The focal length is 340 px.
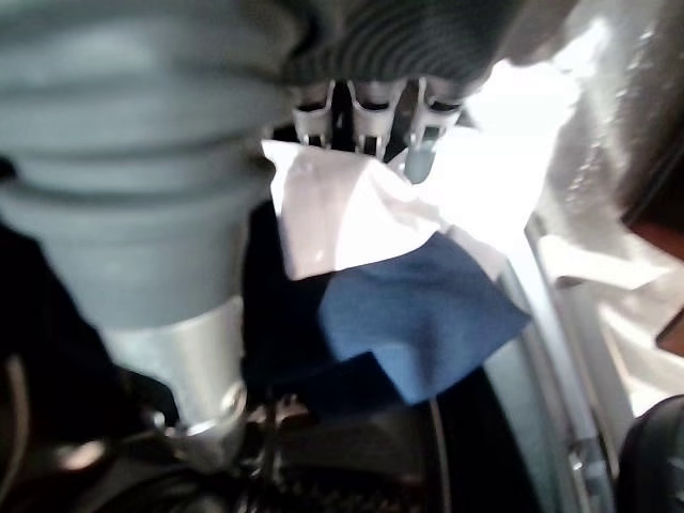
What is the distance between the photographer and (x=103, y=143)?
0.153 feet

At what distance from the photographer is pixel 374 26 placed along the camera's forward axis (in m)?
0.058

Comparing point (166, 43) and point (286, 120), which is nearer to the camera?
point (166, 43)

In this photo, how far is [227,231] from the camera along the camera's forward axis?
0.204ft

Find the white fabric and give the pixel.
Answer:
(342, 213)

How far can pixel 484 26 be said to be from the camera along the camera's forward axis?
0.201ft

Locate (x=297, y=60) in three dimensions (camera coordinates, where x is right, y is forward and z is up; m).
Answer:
(-0.005, 0.061, 0.038)

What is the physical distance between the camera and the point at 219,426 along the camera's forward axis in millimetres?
83

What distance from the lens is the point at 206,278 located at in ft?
0.215

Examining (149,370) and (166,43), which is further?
(149,370)

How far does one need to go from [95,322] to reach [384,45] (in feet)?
0.253

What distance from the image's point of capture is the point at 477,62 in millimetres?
70

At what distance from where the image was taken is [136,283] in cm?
6.1

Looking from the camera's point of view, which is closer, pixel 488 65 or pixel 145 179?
pixel 145 179

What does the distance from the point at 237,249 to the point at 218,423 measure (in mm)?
45

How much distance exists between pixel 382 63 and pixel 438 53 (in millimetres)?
11

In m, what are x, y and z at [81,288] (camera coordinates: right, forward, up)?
(-0.045, 0.062, -0.003)

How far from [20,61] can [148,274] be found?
1.30 inches
